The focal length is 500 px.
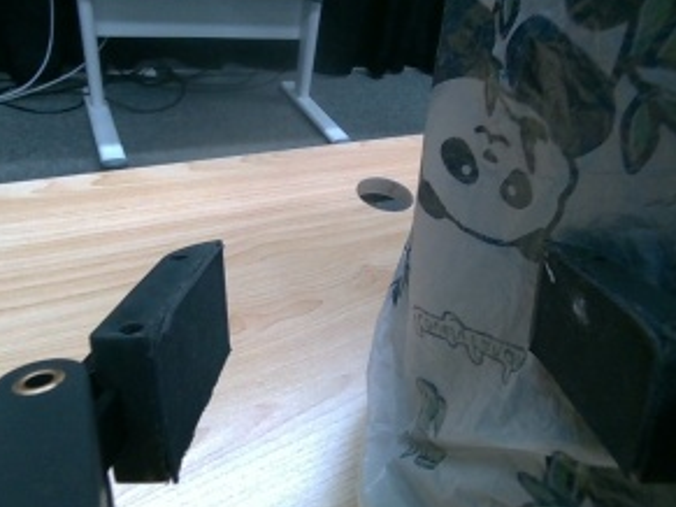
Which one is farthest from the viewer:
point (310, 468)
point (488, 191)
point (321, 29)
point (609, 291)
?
point (321, 29)

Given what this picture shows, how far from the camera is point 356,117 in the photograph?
1932 millimetres

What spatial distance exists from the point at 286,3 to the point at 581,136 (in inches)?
72.00

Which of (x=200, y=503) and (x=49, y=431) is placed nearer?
(x=49, y=431)

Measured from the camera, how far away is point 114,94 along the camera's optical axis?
67.72 inches

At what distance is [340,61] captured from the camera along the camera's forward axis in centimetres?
217.5

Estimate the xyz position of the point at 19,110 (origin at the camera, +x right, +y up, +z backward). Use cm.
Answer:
(-99.4, 44.6, -154.1)

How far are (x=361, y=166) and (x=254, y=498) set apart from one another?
1.010ft

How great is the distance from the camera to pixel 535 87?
0.323 ft

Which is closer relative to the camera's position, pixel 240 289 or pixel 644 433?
pixel 644 433

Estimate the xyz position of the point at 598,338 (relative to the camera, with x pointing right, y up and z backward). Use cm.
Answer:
(4.0, -1.3, -7.8)

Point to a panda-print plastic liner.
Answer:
(584, 145)

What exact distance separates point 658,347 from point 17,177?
1.54 m

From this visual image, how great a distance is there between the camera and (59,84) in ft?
5.43

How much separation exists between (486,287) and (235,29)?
5.821 ft

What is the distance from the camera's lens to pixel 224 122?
5.627ft

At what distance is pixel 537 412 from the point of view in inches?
3.92

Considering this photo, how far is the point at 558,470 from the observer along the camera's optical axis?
4.24 inches
